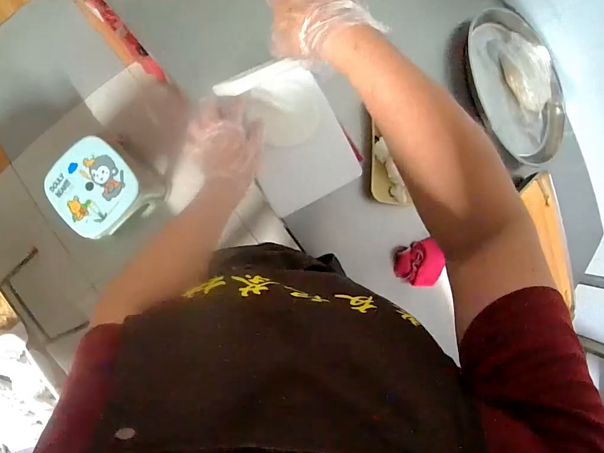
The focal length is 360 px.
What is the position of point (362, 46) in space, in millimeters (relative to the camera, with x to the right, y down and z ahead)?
(51, -129, 243)

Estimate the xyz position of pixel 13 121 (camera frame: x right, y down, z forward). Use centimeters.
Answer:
(-114.4, -42.8, 107.5)

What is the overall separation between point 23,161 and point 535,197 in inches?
66.46

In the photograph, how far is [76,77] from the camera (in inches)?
42.61

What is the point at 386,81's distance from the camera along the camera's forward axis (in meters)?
0.247

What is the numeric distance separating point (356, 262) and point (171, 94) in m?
0.926

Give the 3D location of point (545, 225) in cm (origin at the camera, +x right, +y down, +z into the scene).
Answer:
(57.2, 0.8, 69.8)

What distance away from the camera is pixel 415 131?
254 millimetres

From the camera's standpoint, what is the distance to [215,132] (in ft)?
1.506

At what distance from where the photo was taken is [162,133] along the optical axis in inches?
46.52

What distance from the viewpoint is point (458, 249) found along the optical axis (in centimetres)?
26.7

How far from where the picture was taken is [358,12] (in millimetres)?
249

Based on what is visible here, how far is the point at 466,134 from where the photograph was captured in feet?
0.810

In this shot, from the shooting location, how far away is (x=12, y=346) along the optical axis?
64.6cm
